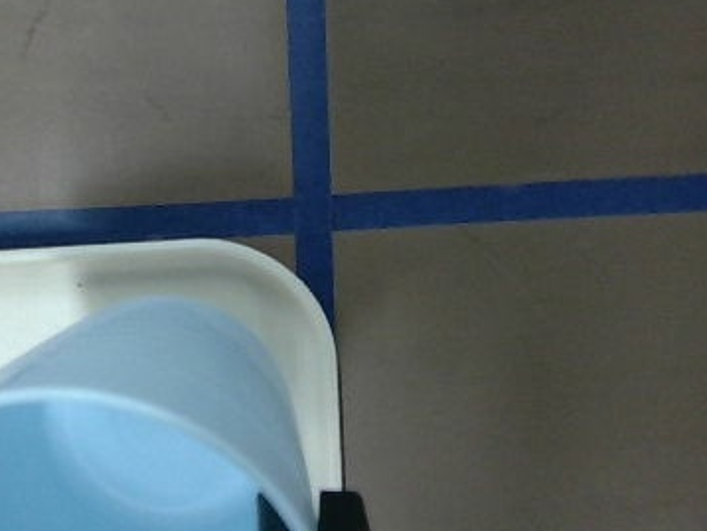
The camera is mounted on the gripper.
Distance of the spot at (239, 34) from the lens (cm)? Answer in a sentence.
The distance between the lens and the spot at (239, 34) is 23.0 cm.
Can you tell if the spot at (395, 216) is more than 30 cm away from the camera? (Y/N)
N.
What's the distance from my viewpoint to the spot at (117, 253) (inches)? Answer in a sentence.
Looking through the camera, the spot at (117, 253) is about 9.4 in away.
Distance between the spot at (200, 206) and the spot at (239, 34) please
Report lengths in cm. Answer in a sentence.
The segment joining the spot at (200, 206) and the spot at (239, 34) has a length of 4.6 cm.
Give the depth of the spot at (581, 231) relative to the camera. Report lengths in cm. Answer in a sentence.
The camera sees the spot at (581, 231) at a depth of 25.3 cm.
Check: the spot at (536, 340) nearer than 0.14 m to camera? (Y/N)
N.
